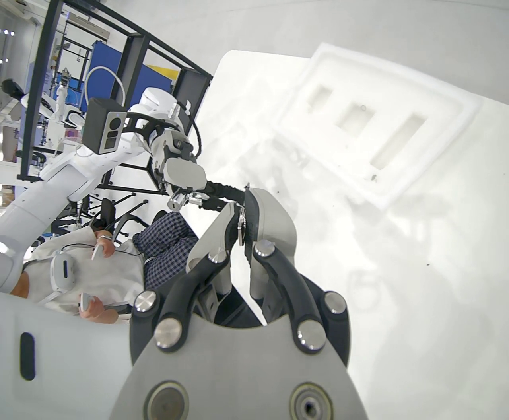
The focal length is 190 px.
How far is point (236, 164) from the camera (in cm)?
57.0
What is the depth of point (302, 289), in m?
0.066
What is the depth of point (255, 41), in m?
1.315
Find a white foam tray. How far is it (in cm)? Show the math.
Position in the image: (373, 120)
Edge pixels: (334, 172), (406, 67)
Size in pixels = sqrt((406 - 334)^2 + (172 - 67)^2) = 127 px
Physical size ≈ 21.0 cm
Distance from the camera = focal length * physical size / size in pixels = 190 * 21.0 / 127 = 31.4 cm
